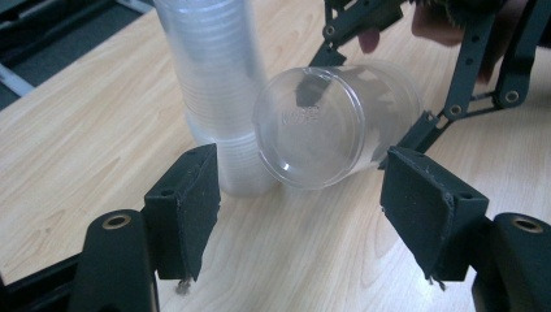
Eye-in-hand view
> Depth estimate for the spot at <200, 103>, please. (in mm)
179 mm.
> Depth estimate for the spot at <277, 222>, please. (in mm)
257 mm.
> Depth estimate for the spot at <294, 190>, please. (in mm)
274 mm.
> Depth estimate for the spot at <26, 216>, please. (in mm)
276 mm.
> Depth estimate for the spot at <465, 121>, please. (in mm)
307 mm.
